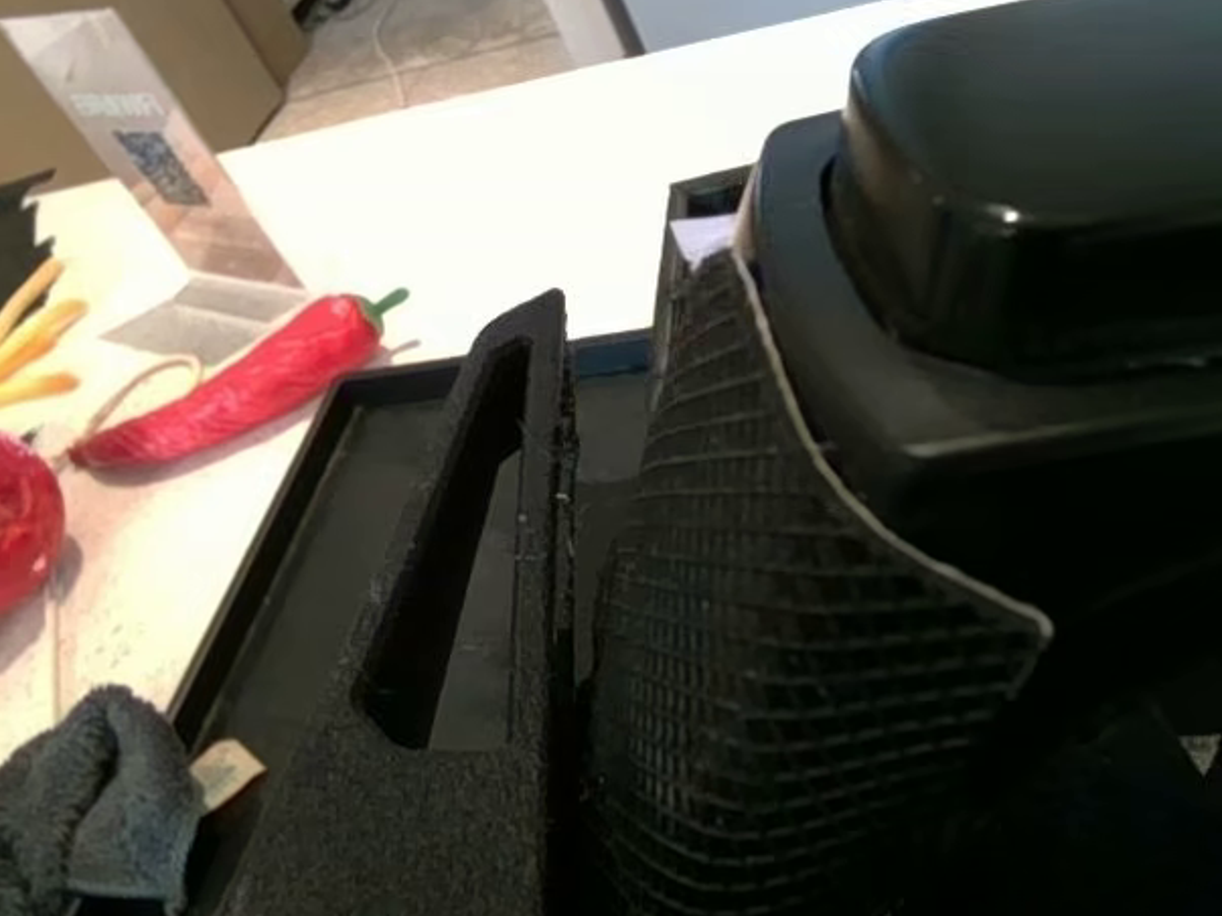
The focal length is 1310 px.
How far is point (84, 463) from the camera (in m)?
0.59
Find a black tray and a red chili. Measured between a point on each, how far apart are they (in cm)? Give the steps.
Black tray: at (304, 574), depth ≈ 47.3 cm
Red chili: at (296, 361), depth ≈ 54.6 cm
Gap in the image plane ≈ 8.2 cm
Depth gap = 54.6 − 47.3 = 7.3 cm
Total distance = √(gap in the image plane² + depth gap²) = √(8.2² + 7.3²) = 11.0 cm
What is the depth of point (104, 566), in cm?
53.6
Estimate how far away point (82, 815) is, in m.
0.40
